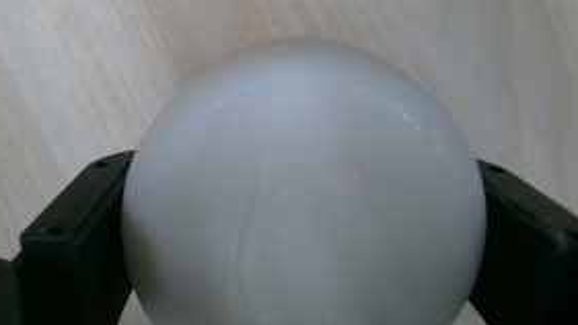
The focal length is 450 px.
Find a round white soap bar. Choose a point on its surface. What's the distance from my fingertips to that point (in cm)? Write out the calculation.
Where the fingertips would meet: at (281, 171), depth: about 11.2 cm
Round white soap bar: at (305, 210), depth: about 6.9 cm
Ahead = object depth - fingertip depth = 6.9 - 11.2 = -4.3 cm
Right of the fingertips: about 0.0 cm
Down from the fingertips: about 0.4 cm
Straight-line distance = sqrt(ahead^2 + right^2 + down^2) = sqrt((-4.3)^2 + 0.0^2 + 0.4^2) = 4.3 cm
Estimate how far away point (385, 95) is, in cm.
6.9
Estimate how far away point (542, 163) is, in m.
0.147
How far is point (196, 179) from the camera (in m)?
0.070
